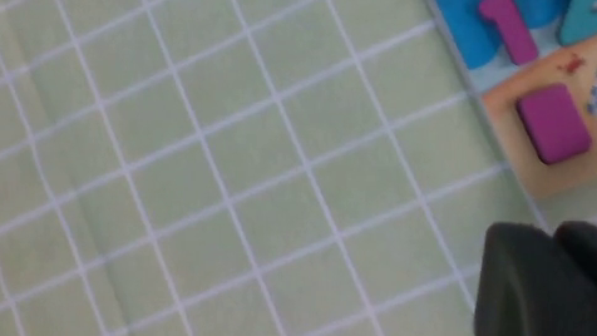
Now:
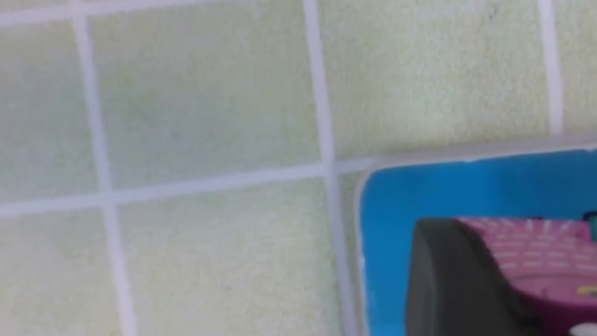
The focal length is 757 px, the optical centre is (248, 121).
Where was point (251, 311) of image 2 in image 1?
out of view
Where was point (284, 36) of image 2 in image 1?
out of view
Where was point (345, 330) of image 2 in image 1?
out of view
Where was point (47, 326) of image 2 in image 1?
[302, 16]
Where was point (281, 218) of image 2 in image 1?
out of view
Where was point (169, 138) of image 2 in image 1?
out of view
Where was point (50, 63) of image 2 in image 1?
out of view
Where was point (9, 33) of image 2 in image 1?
out of view
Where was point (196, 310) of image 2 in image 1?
out of view
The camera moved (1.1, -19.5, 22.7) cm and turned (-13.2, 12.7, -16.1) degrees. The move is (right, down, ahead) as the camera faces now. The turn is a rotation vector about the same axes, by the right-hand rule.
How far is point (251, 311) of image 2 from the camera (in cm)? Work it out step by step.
Same point in image 1: out of view, so can't triangulate
Depth ≈ 16.0 cm
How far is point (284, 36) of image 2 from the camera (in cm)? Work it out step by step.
Same point in image 1: out of view, so can't triangulate
Depth ≈ 15.4 cm
